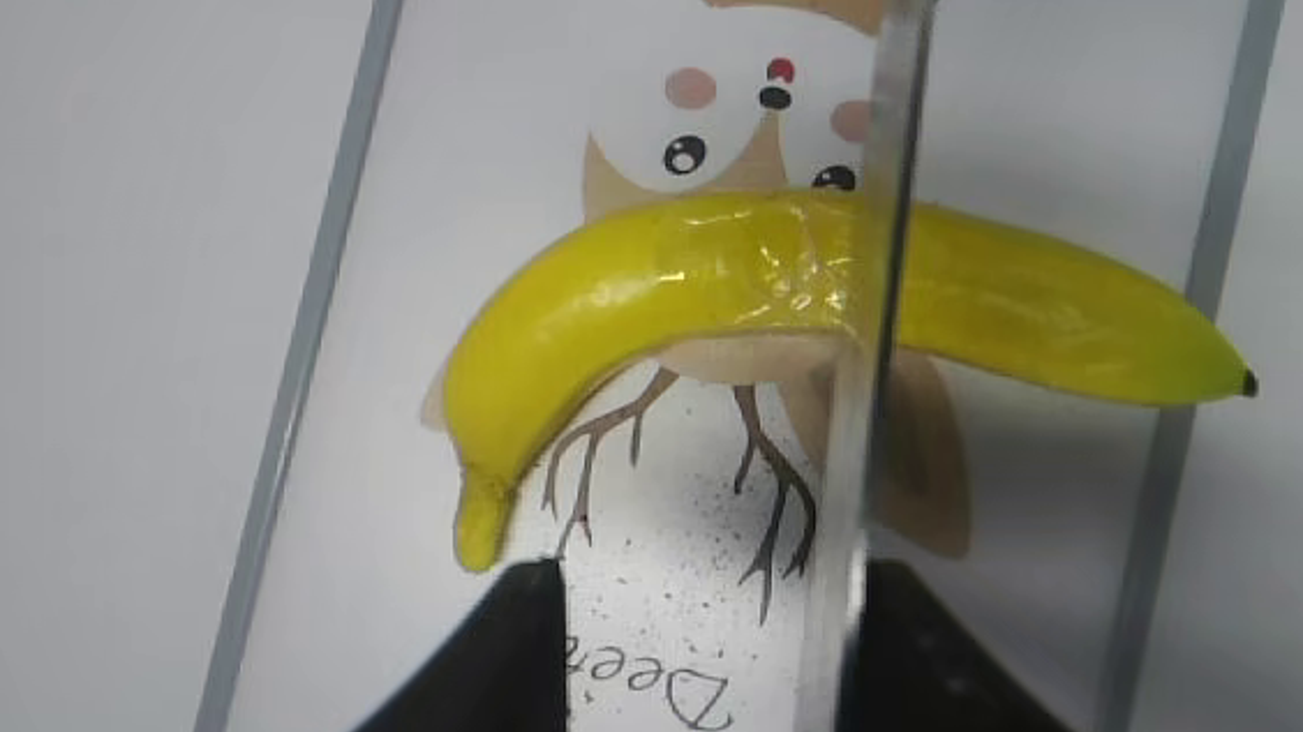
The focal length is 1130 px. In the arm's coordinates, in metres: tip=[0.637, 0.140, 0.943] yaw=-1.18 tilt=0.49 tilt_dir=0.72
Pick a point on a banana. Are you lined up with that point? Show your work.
Banana: pixel (999, 299)
Going straight down, the gripper lands at: (804, 544)
Gap right in the picture ≈ 0.043 m
Gap up in the picture ≈ 0.056 m
Picture right, in the arm's axes = (cos(yaw), sin(yaw)) = (cos(-1.18), sin(-1.18)) = (0.381, -0.925)
Picture up, in the arm's axes = (-sin(yaw), cos(yaw)) = (0.925, 0.381)
Move = gap right × picture right + gap up × picture up = 0.043 × (0.381, -0.925) + 0.056 × (0.925, 0.381) = (0.068, -0.018) m
Goal = tip + move = (0.637, 0.140) + (0.068, -0.018) = (0.705, 0.122) m
Distance to move = √(0.068² + (-0.018)²) = 0.070 m
Lined up (within 0.02 m)? 0.070 ≥ 0.02, so no
